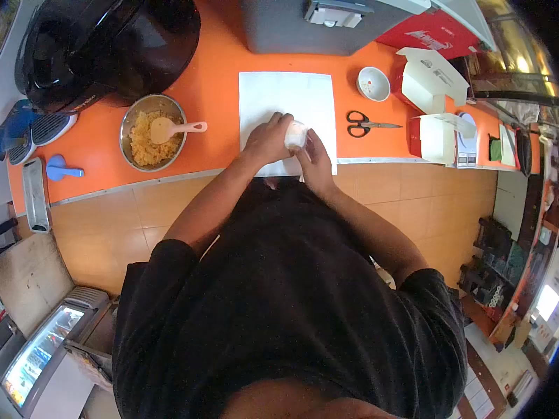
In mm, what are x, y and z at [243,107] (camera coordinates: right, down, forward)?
(-86, -262, 499)

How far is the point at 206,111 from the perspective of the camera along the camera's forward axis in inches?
21.35

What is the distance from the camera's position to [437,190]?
1.441m

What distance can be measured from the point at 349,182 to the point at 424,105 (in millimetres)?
1005

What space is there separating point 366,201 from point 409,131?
0.943 metres

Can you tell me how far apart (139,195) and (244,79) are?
114.8 cm

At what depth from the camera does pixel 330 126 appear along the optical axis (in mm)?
530

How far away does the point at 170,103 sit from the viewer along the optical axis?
447mm

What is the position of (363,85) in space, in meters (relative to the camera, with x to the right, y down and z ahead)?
(0.249, -0.353, 0.506)

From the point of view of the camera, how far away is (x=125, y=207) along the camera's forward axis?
1.239m

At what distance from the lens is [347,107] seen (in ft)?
1.736

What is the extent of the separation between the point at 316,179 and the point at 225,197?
18.8cm

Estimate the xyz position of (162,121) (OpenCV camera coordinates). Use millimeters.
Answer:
(-290, -229, 450)

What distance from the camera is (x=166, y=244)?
316 mm

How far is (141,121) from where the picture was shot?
0.441 meters

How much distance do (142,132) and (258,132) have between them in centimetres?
31.3

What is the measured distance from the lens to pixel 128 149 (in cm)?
43.4
